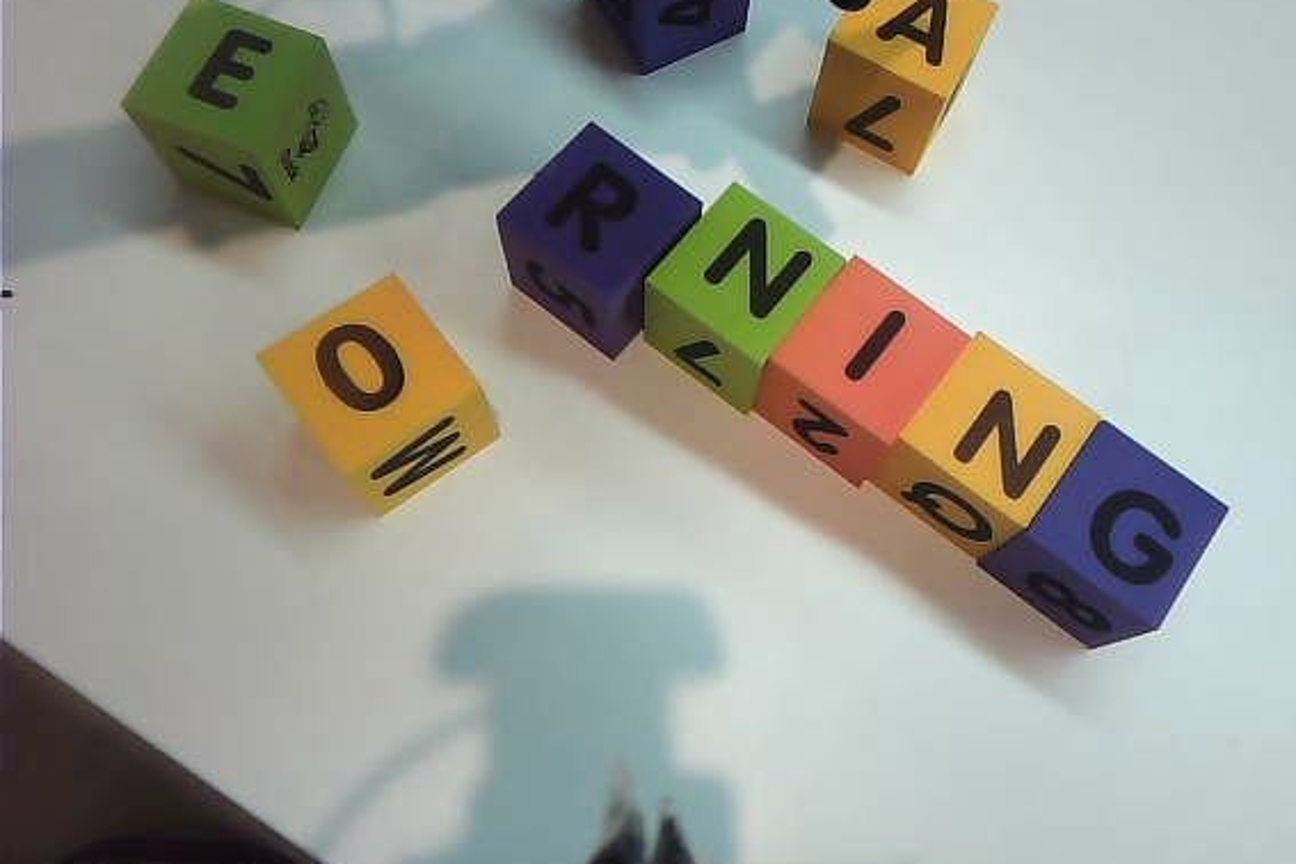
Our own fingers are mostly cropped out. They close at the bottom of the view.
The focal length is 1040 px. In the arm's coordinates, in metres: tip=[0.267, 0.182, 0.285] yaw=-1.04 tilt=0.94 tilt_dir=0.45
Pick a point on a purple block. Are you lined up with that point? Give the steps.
Purple block: at (1105, 561)
Spot straight below the gripper: (631, 851)
Gap right in the picture ≈ 0.138 m
Gap up in the picture ≈ 0.086 m
Picture right, in the arm's axes = (cos(yaw), sin(yaw)) = (cos(-1.04), sin(-1.04)) = (0.506, -0.862)
Picture up, in the arm's axes = (-sin(yaw), cos(yaw)) = (0.862, 0.506)
Move = gap right · picture right + gap up · picture up = 0.138 · (0.506, -0.862) + 0.086 · (0.862, 0.506) = (0.144, -0.075) m
New position = tip + move = (0.267, 0.182) + (0.144, -0.075) = (0.411, 0.107) m
Length of the move = √(0.144² + (-0.075)²) = 0.162 m
Lined up (within 0.02 m)? 0.162 ≥ 0.02, so no
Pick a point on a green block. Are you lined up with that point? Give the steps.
Green block: at (236, 99)
Spot straight below the gripper: (631, 851)
Gap right in the picture ≈ -0.147 m
Gap up in the picture ≈ 0.230 m
Picture right, in the arm's axes = (cos(yaw), sin(yaw)) = (cos(-1.04), sin(-1.04)) = (0.506, -0.862)
Picture up, in the arm's axes = (-sin(yaw), cos(yaw)) = (0.862, 0.506)
Move = gap right · picture right + gap up · picture up = -0.147 · (0.506, -0.862) + 0.230 · (0.862, 0.506) = (0.124, 0.243) m
New position = tip + move = (0.267, 0.182) + (0.124, 0.243) = (0.391, 0.425) m
Length of the move = √(0.124² + 0.243²) = 0.273 m
Lined up (within 0.02 m)? 0.273 ≥ 0.02, so no
